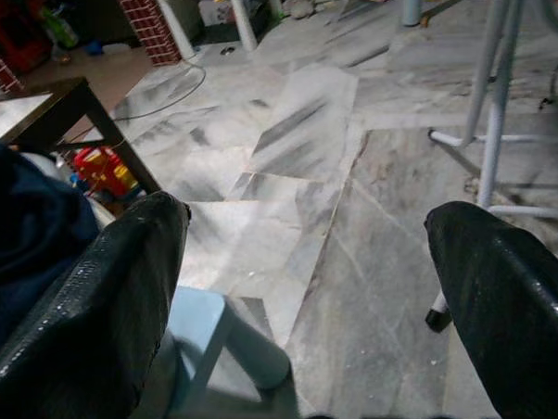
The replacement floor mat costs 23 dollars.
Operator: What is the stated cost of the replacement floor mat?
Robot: 23 dollars
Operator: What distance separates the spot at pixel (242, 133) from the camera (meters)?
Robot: Approximately 1.328 metres.
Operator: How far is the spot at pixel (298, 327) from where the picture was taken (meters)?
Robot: Approximately 0.799 metres.
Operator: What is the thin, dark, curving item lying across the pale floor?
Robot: It appears to be a cable or cord.
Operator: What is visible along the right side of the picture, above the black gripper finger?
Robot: White metal furniture legs are visible there.
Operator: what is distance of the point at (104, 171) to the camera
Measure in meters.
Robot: Approximately 1.211 metres.
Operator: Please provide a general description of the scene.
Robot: The photo shows an indoor area with a grey and white marble floor, viewed between two black gripper fingers. A light-blue plastic piece of furniture stands at the lower left, near a dark wooden piece of furniture and some brightly coloured items. White metal legs stand on the right, and a brick-patterned surface is visible at the upper left.
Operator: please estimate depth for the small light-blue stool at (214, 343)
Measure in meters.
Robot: Approximately 0.537 metres.
